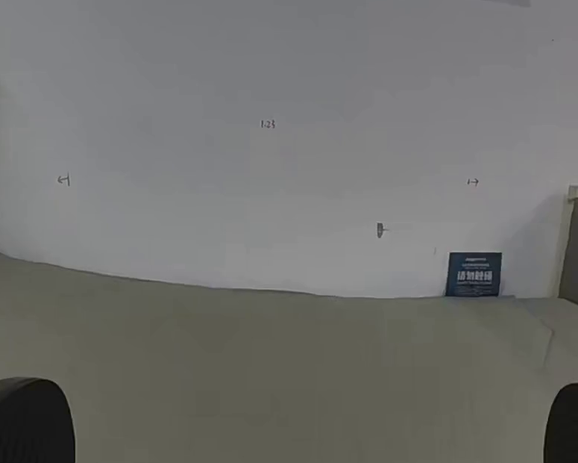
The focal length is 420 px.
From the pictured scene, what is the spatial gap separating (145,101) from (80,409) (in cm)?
87.2

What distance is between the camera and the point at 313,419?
24.99 inches

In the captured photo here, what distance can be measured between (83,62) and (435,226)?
3.860ft

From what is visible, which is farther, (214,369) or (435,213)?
(435,213)

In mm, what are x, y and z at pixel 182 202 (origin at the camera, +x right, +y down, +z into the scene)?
(-311, -79, 1210)

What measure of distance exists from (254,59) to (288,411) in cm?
90.4

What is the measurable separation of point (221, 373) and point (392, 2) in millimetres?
1046

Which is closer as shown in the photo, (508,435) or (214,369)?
(508,435)

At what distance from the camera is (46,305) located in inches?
36.48

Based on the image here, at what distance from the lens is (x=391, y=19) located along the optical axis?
1.072 metres

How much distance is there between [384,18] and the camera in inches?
42.24

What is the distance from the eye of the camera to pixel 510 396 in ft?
2.139

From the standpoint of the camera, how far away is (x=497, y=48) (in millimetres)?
1071

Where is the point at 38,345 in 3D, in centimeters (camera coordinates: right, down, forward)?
(-50.0, 23.9, 74.6)

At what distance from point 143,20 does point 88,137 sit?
390 mm

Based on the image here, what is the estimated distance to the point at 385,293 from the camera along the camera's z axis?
1.238 meters

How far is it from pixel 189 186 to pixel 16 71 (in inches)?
28.53

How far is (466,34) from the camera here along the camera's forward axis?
3.506 ft

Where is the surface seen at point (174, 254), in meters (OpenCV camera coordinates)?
(-0.340, 0.072, 1.241)

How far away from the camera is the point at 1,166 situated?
4.001ft

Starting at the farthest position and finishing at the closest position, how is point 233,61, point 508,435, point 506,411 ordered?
point 233,61 > point 506,411 > point 508,435

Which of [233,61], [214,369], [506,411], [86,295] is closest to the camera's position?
[506,411]

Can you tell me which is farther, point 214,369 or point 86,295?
point 86,295
